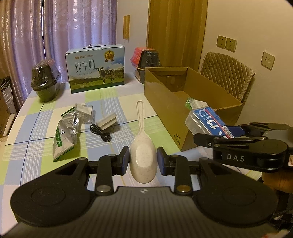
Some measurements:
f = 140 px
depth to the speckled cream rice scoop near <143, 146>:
6 in
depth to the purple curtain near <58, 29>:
39 in
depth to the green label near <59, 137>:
13 in
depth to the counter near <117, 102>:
21 in
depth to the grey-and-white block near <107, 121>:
15 in
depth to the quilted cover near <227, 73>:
30 in
